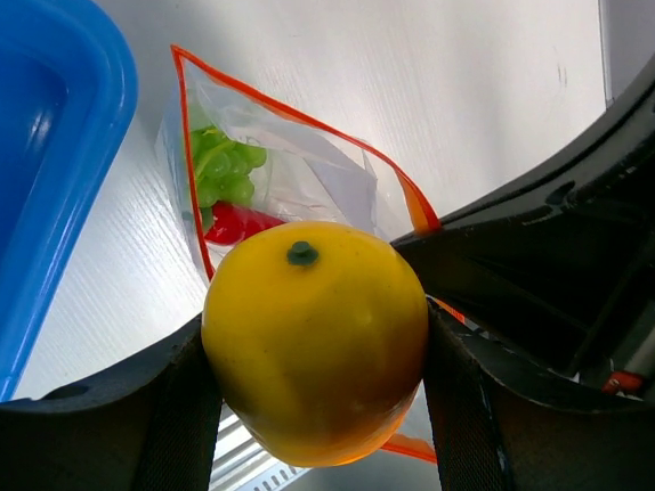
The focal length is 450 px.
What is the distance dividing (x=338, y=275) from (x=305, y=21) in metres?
0.324

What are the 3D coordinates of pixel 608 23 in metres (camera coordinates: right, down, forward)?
(0.329, -0.260, 0.517)

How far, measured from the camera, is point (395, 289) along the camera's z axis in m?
0.110

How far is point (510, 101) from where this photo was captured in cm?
48.1

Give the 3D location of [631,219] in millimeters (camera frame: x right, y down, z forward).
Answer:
(75, -6, 108)

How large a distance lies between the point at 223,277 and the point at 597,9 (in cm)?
57.5

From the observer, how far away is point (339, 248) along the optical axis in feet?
0.363

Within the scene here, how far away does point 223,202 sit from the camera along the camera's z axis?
0.340 metres

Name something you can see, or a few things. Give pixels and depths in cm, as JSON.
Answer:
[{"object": "round fruit", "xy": [314, 340], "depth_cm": 9.8}]

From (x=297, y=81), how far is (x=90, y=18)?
19.5 centimetres

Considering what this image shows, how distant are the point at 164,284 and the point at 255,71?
19.5 centimetres

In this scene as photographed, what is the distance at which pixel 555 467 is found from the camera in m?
0.060

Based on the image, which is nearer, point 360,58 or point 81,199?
point 81,199

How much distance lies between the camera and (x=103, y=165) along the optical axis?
0.743 feet

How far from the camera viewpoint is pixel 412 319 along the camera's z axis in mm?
112

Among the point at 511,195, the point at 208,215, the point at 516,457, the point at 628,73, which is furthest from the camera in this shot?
the point at 628,73

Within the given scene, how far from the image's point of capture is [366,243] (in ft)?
0.380

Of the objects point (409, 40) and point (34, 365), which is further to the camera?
point (409, 40)
